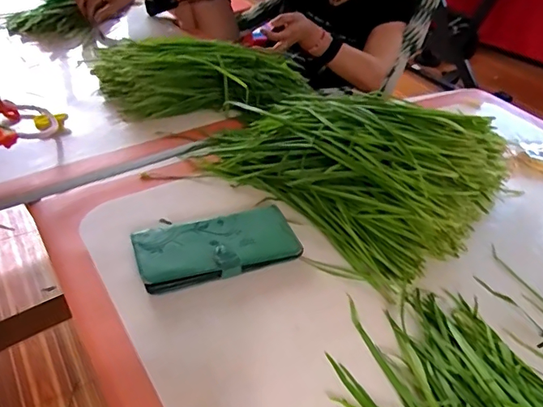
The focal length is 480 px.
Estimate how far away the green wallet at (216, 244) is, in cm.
49.2
